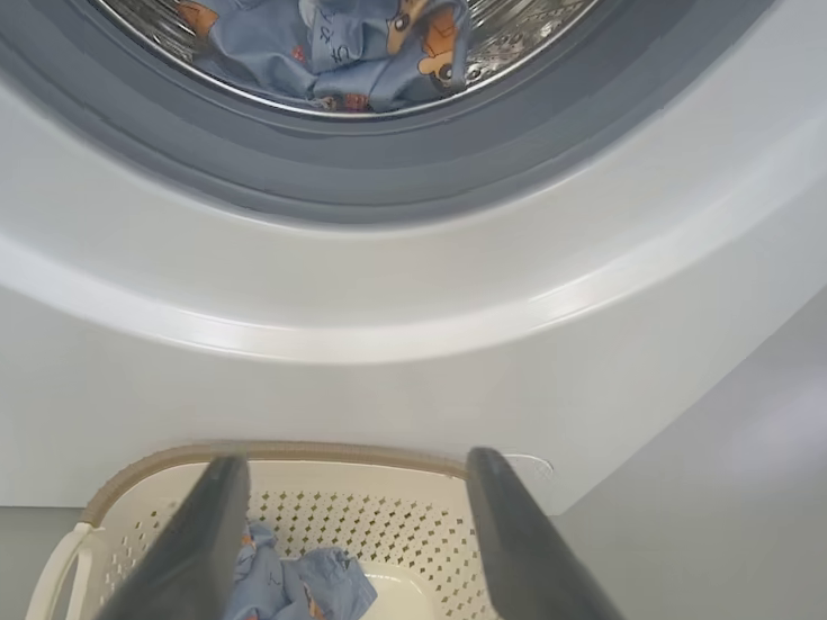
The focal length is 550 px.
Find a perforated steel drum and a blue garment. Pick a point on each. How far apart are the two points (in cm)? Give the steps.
Perforated steel drum: pixel (524, 7), depth ≈ 25.7 cm
Blue garment: pixel (324, 41), depth ≈ 25.9 cm
Difference across the image ≈ 9.7 cm
Depth difference = 25.9 - 25.7 = 0.2 cm
Straight-line distance = sqrt(difference across the image^2 + depth difference^2) = sqrt(9.7^2 + 0.2^2) = 9.7 cm
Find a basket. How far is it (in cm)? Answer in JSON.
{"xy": [375, 502], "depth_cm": 39.3}
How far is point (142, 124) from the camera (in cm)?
20.2
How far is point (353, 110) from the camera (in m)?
0.276
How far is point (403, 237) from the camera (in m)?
0.258
